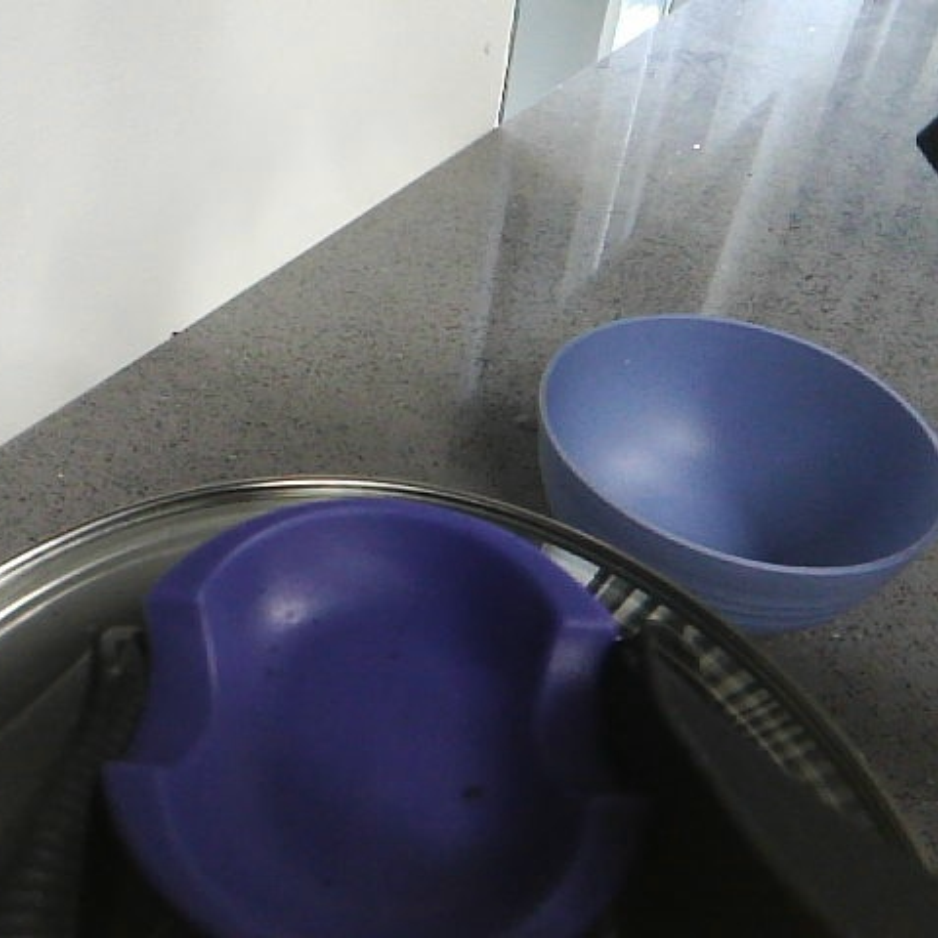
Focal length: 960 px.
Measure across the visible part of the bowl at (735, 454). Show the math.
True size ≈ 14.2 cm
Edge pixels: (558, 352), (908, 562)
Apparent size = √((908 - 558)² + (562 - 352)²) = 408 px
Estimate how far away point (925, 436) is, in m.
0.37
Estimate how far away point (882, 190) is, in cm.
67.0
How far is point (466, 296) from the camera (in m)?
0.53
